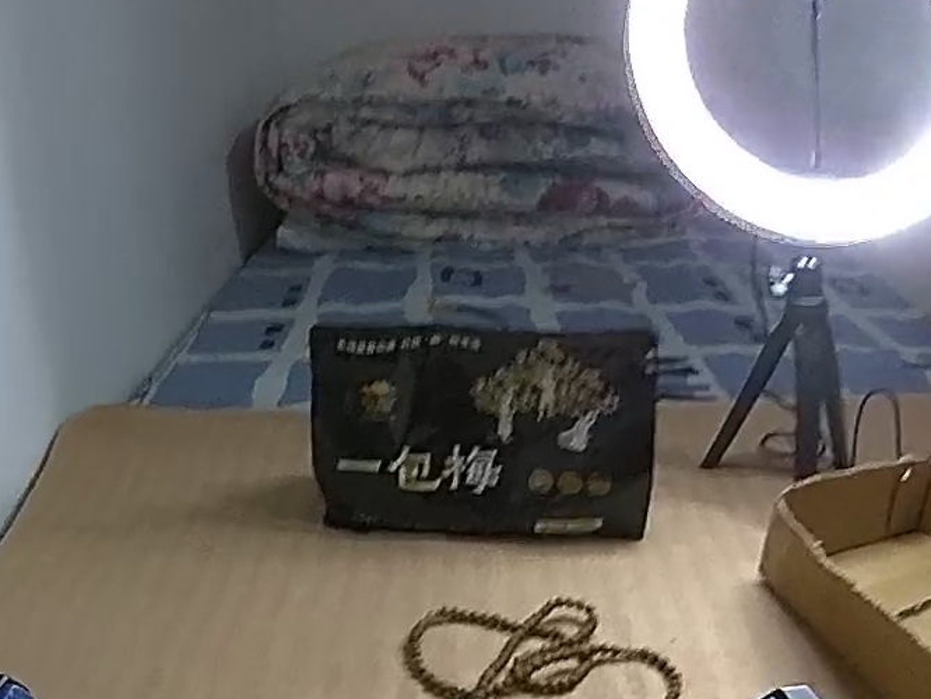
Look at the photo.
(1) Give me the width of the black printed bag located at (485, 429), please.
Solution: Somewhere near 0.145 meters.
(2) What's the physical length of the black printed bag located at (485, 429)?
Solution: It's about 0.237 meters long.
(3) distance camera the folded quilt located at (450, 143)
Solution: Around 1.262 meters.
(4) Kindly provide the distance between the tan blanket located at (129, 625) and the folded quilt located at (450, 143).
Solution: approx 0.970 meters
(5) Depth to the black printed bag located at (485, 429), please.
Solution: 0.585 meters.
